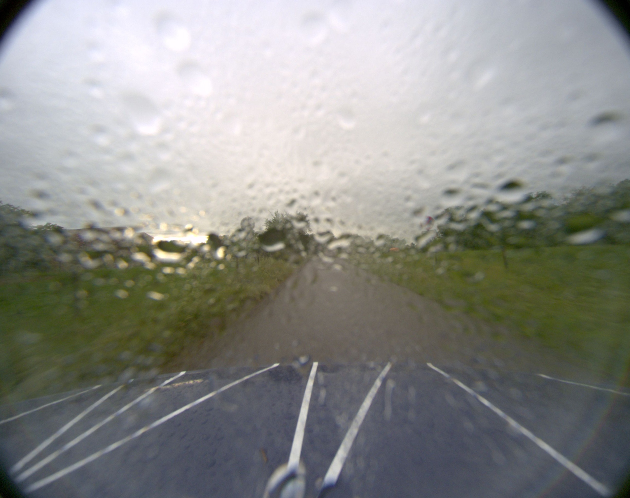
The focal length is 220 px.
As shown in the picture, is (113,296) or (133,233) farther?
(133,233)

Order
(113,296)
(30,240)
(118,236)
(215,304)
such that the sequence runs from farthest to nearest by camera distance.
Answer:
(118,236) > (30,240) > (113,296) > (215,304)

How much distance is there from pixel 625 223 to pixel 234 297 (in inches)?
3701

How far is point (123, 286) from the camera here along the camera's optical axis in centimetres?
1066

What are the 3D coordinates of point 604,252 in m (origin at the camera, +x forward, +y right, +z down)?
(11.76, 15.31, 0.04)

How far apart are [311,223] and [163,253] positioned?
107ft

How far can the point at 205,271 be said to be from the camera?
15988 mm

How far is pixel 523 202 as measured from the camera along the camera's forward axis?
71.7 metres

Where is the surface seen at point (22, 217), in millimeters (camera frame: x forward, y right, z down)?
(23176, -30758, -3578)

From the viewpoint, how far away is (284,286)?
35.4 ft

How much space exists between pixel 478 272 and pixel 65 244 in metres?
59.9

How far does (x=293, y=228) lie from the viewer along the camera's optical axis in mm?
27866

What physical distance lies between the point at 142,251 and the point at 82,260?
8.04m

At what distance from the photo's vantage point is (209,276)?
41.4ft

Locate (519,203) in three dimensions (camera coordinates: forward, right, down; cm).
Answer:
(7143, 6545, -1538)

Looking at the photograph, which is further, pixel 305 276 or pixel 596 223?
pixel 596 223

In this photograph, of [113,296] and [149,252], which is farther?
[149,252]

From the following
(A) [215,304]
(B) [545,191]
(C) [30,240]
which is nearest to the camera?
(A) [215,304]

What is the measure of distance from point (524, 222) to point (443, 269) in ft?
263

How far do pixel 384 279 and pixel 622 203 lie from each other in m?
81.0

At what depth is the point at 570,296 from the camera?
16.6 ft

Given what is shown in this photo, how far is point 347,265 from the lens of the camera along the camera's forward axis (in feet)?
76.4

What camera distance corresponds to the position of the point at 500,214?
5846 cm
